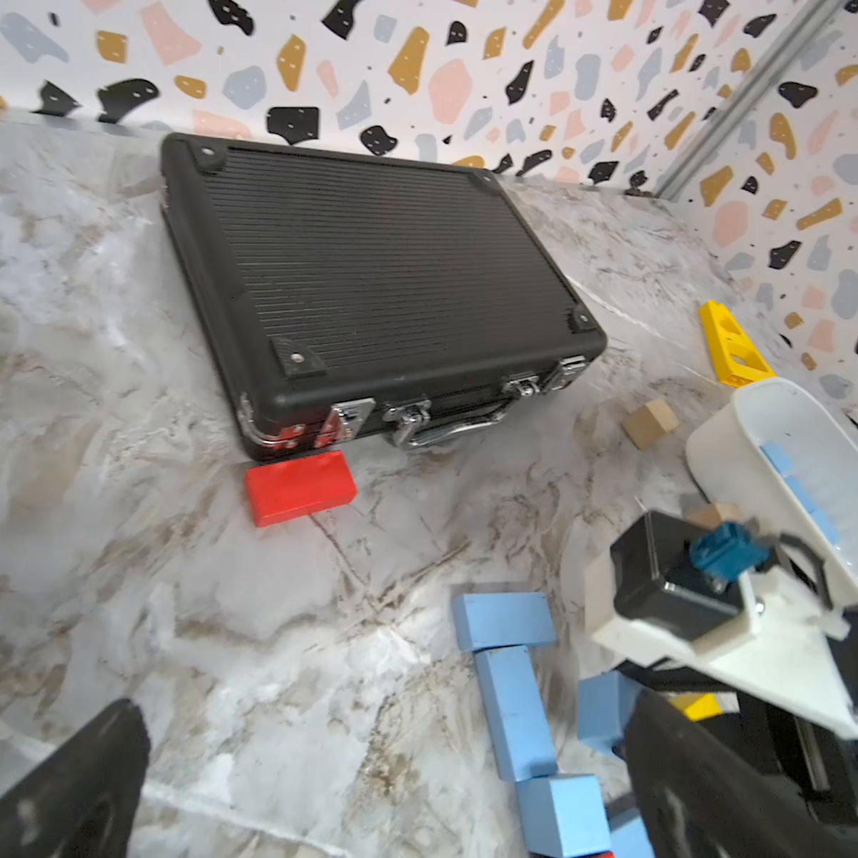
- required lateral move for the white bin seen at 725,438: right
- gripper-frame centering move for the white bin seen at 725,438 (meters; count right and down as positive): (0.294, 0.095)
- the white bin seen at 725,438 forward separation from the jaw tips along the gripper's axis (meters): 0.312
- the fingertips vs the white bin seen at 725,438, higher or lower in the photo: lower
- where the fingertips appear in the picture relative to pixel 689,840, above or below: above
